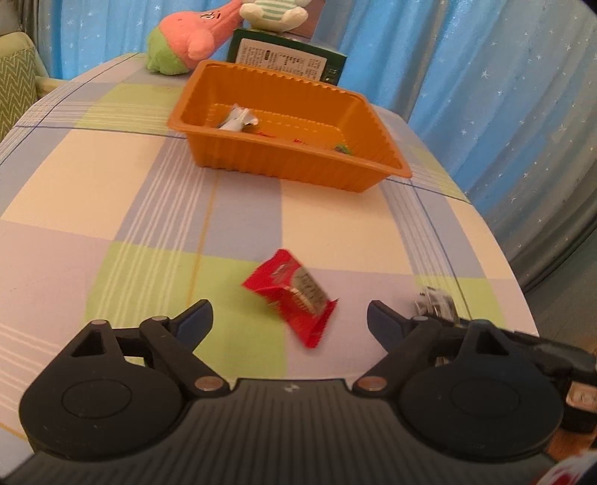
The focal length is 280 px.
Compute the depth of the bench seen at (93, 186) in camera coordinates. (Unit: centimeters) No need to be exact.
About 23 centimeters.
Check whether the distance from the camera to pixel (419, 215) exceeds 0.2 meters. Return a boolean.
True
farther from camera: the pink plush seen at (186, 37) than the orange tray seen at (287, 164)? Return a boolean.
True
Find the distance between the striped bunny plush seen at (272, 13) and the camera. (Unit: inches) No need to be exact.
About 14 inches.
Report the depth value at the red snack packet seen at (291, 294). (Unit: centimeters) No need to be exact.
About 18 centimeters.
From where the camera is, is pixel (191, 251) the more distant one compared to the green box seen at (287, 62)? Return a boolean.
False
